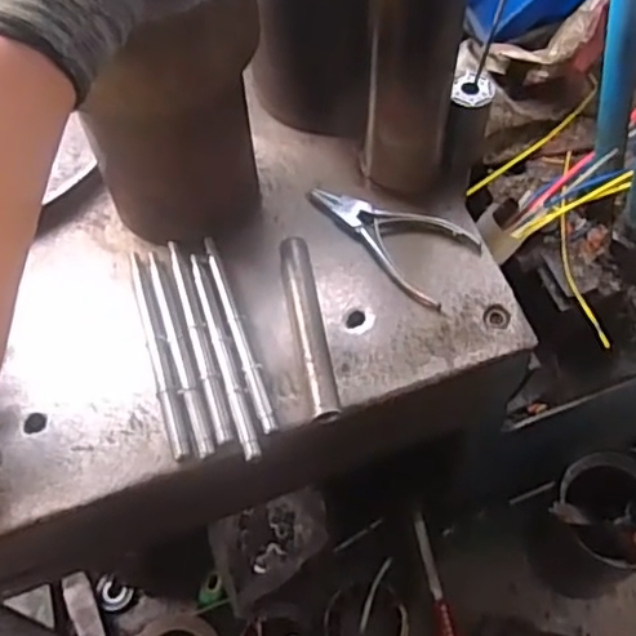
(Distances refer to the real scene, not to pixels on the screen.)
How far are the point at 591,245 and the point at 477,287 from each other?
17.5cm

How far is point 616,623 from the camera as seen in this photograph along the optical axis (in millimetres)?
854

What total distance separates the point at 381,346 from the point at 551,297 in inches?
8.30

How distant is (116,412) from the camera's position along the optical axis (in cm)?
52.6

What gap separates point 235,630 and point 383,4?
2.174 feet

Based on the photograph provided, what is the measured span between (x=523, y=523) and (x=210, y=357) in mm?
522

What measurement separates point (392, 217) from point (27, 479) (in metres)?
0.31

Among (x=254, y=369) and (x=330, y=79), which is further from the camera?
(x=330, y=79)

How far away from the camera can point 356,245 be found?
1.902 ft

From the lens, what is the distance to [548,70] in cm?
71.5

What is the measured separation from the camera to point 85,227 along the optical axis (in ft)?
1.96

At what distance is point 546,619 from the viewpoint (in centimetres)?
85.3

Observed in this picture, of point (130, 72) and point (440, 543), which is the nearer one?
point (130, 72)

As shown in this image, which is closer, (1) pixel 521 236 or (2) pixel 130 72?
(2) pixel 130 72

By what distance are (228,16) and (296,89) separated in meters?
0.18

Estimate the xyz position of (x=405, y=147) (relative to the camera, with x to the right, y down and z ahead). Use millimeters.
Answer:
(66, -127, 552)

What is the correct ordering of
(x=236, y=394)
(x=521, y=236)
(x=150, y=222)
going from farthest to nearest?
(x=521, y=236) > (x=150, y=222) > (x=236, y=394)

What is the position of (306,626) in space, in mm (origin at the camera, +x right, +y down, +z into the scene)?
(-10, 324, 841)

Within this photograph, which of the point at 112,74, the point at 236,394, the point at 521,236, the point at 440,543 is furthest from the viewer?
the point at 440,543

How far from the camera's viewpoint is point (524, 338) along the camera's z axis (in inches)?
21.23

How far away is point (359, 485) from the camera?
2.899ft

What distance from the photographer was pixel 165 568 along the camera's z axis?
88.0 cm

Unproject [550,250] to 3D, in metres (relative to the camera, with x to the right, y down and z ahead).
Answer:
(0.211, -0.061, 0.671)
